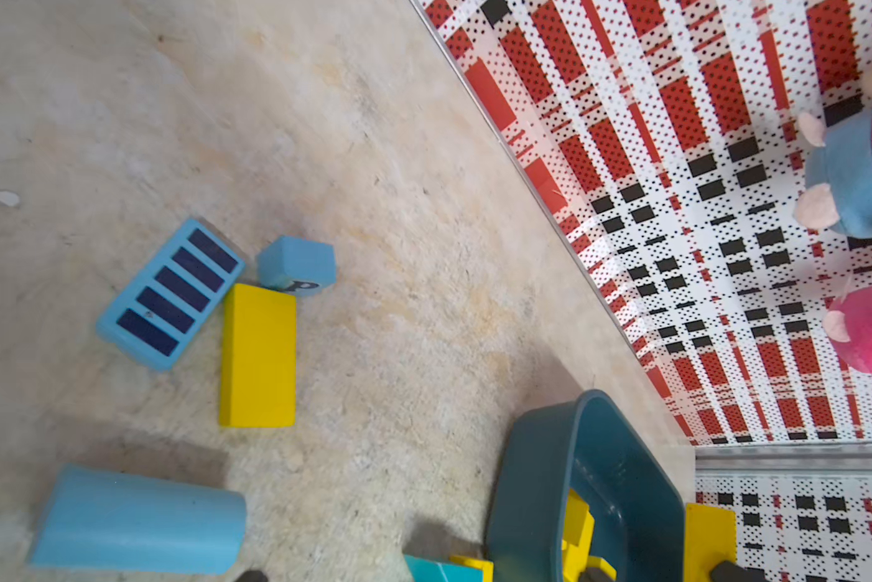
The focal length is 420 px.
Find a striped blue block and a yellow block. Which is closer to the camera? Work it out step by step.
Striped blue block: at (155, 317), depth: about 16.5 cm
Yellow block: at (259, 380), depth: about 19.0 cm
Depths: 16.5 < 19.0
Closer to the camera: striped blue block
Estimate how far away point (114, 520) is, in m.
0.135
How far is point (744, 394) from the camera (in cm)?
63.9
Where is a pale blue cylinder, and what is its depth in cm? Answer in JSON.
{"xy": [117, 522], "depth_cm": 13.6}
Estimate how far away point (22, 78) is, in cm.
16.0
